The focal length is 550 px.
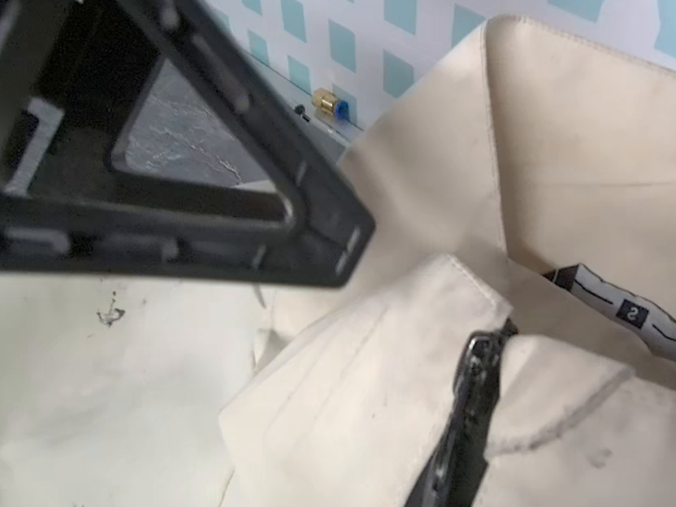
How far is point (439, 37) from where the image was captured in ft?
1.15

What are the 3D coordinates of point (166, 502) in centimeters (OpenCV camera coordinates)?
(-5.4, 7.5, 19.0)

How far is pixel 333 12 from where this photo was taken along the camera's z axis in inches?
16.62

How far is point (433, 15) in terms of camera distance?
34.7 cm

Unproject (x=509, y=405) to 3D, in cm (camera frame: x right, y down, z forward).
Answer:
(3.3, 2.7, 10.1)

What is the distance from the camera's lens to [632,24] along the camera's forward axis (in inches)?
9.67

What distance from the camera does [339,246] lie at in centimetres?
11.7

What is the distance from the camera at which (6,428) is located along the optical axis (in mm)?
236

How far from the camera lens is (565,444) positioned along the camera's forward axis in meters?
0.10

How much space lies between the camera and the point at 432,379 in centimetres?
11.8

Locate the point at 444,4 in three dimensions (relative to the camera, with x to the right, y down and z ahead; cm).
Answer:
(6.8, -14.5, 33.4)

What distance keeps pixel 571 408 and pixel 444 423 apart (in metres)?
0.03

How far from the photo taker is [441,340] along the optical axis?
0.12 meters
